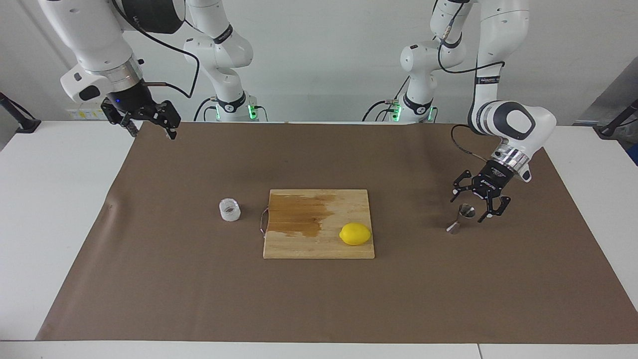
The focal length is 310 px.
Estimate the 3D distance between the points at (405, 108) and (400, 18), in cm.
53.7
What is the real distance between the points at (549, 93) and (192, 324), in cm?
231.5
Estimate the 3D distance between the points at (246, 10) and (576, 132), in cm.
155.6
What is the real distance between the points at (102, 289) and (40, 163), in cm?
59.5
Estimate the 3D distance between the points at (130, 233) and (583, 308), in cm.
133.1
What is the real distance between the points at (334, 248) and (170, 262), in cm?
48.5
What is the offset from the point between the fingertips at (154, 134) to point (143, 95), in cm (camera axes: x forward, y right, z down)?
-11.9, 4.3, -6.1
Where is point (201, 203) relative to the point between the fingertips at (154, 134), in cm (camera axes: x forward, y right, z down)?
29.3, -0.2, 18.5
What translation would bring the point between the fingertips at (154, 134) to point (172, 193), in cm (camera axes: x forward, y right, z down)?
31.4, -10.8, 15.2
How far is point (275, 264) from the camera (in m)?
0.898
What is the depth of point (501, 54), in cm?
81.4
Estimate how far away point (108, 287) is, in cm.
84.8
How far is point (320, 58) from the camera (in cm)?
171.0
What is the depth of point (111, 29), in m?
0.494
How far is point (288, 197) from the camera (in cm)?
101.2
